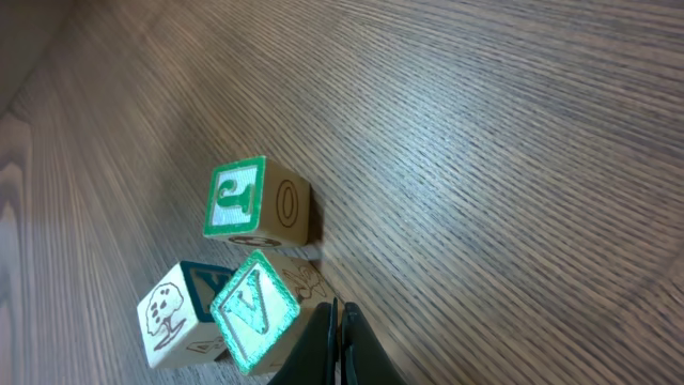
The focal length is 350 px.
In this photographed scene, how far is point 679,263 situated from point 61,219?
0.365 m

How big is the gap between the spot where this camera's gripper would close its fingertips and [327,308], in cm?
1.0

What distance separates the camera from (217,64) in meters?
0.225

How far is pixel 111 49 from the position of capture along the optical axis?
334mm

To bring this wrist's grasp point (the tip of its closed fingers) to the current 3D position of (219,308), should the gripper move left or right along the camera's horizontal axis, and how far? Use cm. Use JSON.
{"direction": "left", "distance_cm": 4.1}

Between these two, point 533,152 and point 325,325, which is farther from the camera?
point 533,152

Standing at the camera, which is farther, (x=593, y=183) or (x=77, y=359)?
(x=77, y=359)

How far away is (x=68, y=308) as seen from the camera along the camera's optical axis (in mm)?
232

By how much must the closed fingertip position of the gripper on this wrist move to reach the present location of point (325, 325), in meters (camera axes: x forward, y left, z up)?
(-0.018, 0.003, 0.005)

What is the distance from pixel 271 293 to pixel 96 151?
0.255 metres

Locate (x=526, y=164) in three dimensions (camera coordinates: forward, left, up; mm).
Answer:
(111, -60, 9)

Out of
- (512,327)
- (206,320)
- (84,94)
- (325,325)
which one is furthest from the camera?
(84,94)

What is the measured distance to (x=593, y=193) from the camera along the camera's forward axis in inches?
3.90

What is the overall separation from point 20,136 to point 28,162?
7.0 centimetres

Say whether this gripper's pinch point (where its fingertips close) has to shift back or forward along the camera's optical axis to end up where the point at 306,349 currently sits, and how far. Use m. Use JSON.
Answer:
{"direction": "back", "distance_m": 0.028}

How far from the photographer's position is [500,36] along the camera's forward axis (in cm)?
12.8

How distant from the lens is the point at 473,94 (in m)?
0.127

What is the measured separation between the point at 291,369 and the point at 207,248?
0.131m

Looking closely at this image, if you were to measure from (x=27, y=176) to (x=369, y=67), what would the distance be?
388 millimetres

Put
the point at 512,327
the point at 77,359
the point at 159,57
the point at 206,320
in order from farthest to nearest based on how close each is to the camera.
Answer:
the point at 159,57, the point at 77,359, the point at 206,320, the point at 512,327

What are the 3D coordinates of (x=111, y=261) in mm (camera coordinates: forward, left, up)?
(221, 146, -45)

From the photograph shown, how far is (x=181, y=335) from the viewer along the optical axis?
12.6cm

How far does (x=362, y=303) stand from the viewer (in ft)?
0.412

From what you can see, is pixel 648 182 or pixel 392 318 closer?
pixel 648 182

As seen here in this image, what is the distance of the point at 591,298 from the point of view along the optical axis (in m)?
0.092

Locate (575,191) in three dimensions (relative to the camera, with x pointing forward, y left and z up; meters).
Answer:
(0.102, -0.070, 0.000)

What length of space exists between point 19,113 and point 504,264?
576mm
